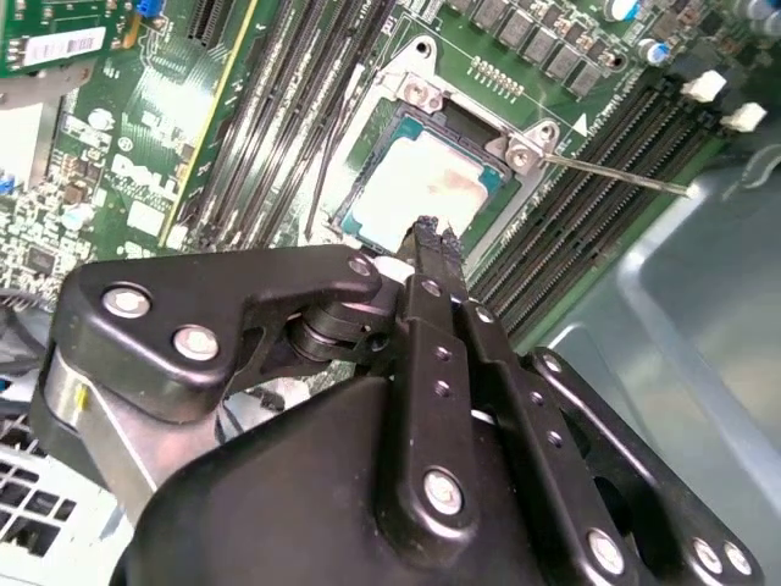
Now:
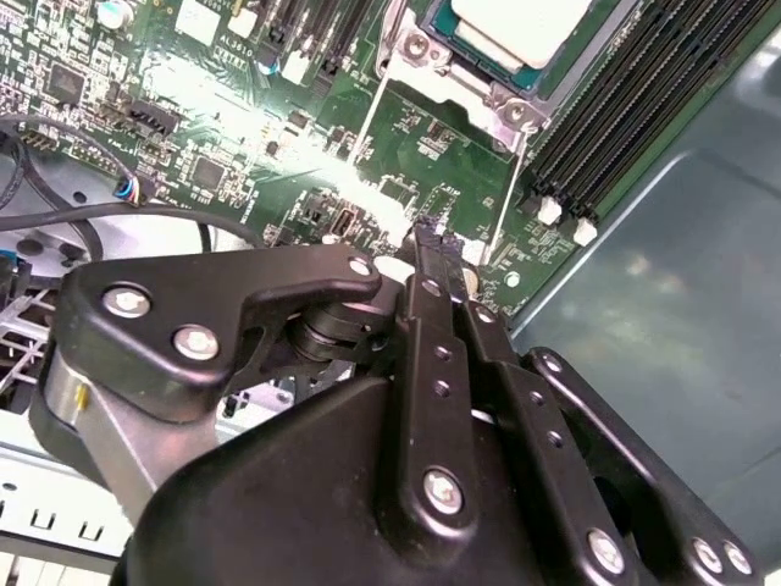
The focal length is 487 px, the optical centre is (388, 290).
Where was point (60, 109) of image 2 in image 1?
[36, 277]
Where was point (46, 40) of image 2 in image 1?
[24, 231]
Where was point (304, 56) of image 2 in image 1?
hidden
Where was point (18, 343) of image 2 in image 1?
[1, 471]
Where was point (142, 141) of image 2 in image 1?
hidden
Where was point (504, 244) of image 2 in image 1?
hidden
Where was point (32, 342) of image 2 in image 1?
[8, 467]
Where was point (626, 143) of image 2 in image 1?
[526, 311]
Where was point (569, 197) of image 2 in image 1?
hidden
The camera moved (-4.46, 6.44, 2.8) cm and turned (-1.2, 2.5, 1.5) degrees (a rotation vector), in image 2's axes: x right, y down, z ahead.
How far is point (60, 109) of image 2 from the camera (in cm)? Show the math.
Match in image 1: (36, 277)
Lens distortion: small
Without the rotation = (36, 277) rotated by (1.2, -2.5, -1.5) degrees = (2, 276)
Parallax in y = 276 − 109 = 167 px
Pixels from centre = 276 − 290 = -14 px
Depth = (focal length × move down − pixels from centre × move ahead) ÷ parallax = (487 × 6.44 − (-14) × 2.8) ÷ 167 = (3136.28 − (-39.2)) ÷ 167 = 3175.48 ÷ 167 = 19.0 cm
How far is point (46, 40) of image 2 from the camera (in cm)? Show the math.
Match in image 1: (24, 231)
Lens distortion: small
Without the rotation = (24, 231) rotated by (1.2, -2.5, -1.5) degrees = (-13, 229)
Parallax in y = 229 − 40 = 189 px
Pixels from centre = 229 − 290 = -61 px
Depth = (focal length × move down − pixels from centre × move ahead) ÷ parallax = (487 × 6.44 − (-61) × 2.8) ÷ 189 = (3136.28 − (-170.8)) ÷ 189 = 3307.08 ÷ 189 = 17.5 cm
